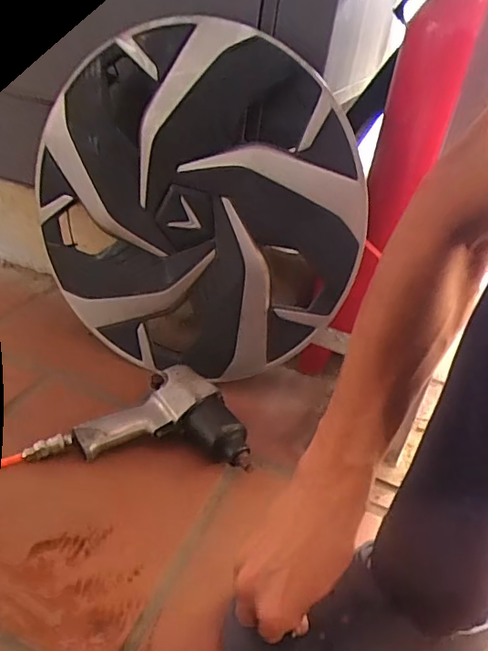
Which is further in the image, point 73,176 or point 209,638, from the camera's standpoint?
point 73,176

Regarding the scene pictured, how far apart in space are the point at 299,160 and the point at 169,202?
185 mm

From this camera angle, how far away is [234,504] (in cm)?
58.9

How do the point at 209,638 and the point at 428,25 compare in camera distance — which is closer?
the point at 209,638

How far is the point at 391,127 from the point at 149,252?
1.305ft

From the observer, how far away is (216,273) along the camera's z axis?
28.14 inches

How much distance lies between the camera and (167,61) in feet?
2.094

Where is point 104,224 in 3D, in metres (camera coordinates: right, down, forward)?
(-0.204, -0.147, 0.743)

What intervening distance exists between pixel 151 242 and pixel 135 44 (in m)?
0.251

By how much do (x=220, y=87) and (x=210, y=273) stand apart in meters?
0.238

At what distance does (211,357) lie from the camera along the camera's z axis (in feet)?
2.614

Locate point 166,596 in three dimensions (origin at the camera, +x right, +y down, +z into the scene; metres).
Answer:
(-0.078, 0.272, 0.511)

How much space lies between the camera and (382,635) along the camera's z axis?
451 millimetres

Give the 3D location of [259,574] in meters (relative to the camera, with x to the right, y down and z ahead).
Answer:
(0.011, 0.188, 0.384)

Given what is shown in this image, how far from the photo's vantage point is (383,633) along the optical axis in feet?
1.480

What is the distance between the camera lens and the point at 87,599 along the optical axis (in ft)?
1.647

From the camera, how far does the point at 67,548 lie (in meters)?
0.546

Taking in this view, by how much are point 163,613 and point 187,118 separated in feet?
1.897

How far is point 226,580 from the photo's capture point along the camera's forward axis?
1.727ft

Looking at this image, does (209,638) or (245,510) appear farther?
(245,510)

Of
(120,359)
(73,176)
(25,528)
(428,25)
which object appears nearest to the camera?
(25,528)

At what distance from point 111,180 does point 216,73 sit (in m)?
0.212

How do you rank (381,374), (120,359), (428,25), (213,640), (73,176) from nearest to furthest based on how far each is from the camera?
(381,374) < (213,640) < (428,25) < (73,176) < (120,359)
